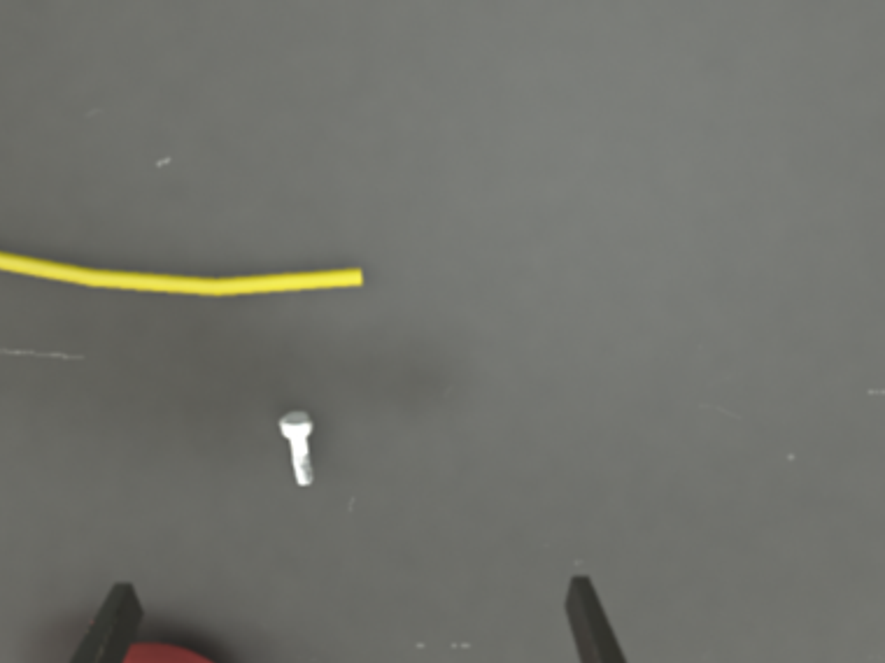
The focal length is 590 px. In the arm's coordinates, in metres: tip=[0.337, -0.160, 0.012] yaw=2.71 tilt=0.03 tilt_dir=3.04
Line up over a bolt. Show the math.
Bolt: at (296, 429)
Spot straight below the gripper: (360, 413)
Gap right in the picture ≈ -0.019 m
Gap up in the picture ≈ 0.001 m
Picture right, in the arm's axes = (cos(yaw), sin(yaw)) = (cos(2.71), sin(2.71)) = (-0.908, 0.418)
Picture up, in the arm's axes = (-sin(yaw), cos(yaw)) = (-0.418, -0.908)
Move = gap right × picture right + gap up × picture up = -0.019 × (-0.908, 0.418) + 0.001 × (-0.418, -0.908) = (0.017, -0.009) m
New position = tip + move = (0.337, -0.160) + (0.017, -0.009) = (0.354, -0.169) m
Length of the move = √(0.017² + (-0.009)²) = 0.019 m
Lined up before the move (within 0.02 m)? 0.019 < 0.02, so yes
